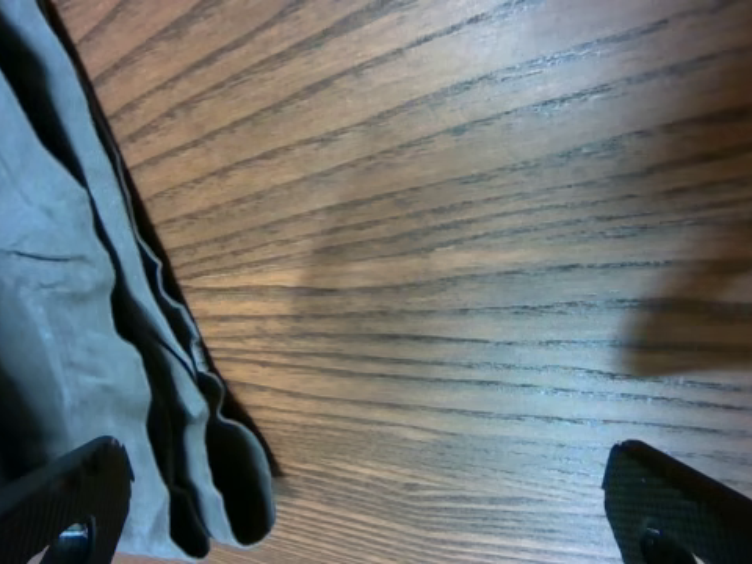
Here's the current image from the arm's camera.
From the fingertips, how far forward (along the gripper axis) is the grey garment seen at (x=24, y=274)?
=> roughly 96 millimetres
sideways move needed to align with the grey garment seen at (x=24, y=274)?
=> left: 126 millimetres
